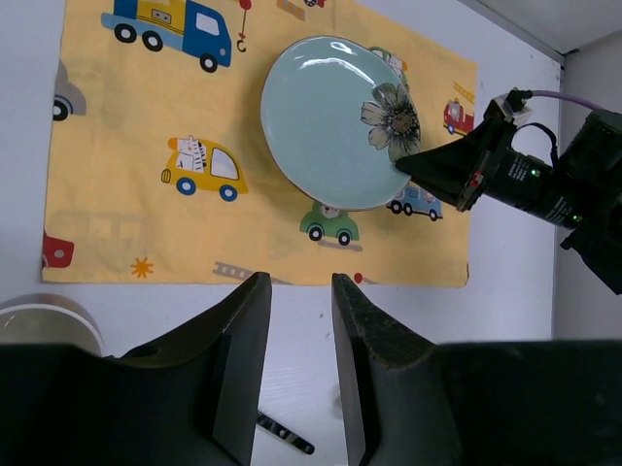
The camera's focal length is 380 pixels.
Input: Which has the lower depth value, pixel <158, 77> or the round pale-green glazed plate at pixel <316, 116>?
Output: Pixel <158, 77>.
Input: Distance from camera: which is greater, pixel <335, 83> or the yellow rectangular cloth mat at pixel <126, 223>?
Output: Pixel <335, 83>.
Input: Seen from the camera, which is farther off, pixel <326, 196> or pixel <142, 158>?
Output: Pixel <326, 196>.
Input: From where the camera sits, does pixel <262, 136> lie nearer than pixel <93, 340>? Answer yes or no.
Output: No.
Input: Is pixel <238, 36> at less than 80 cm from the camera? Answer yes or no.
Output: Yes.
